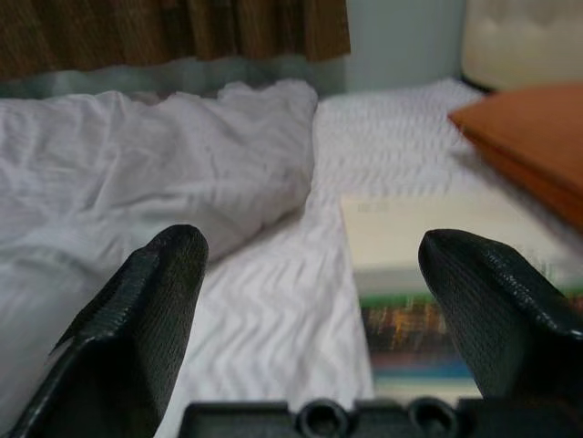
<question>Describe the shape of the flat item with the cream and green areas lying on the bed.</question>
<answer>Flat and rectangular</answer>
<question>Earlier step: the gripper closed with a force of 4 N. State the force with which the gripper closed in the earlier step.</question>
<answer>The gripper closed with a force of 4 N.</answer>
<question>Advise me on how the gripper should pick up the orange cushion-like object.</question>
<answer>Pinch a soft edge or corner firmly and lift it slowly so it doesn't slip.</answer>
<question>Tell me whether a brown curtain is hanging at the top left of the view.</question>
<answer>Yes, a brown curtain hangs at the top left.</answer>
<question>Find the distance between the book seen at 393,239 and the camera.</question>
<answer>In this image, the depth of the book seen at 393,239 is roughly 39.1 cm.</answer>
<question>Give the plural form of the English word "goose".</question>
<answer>Geese</answer>
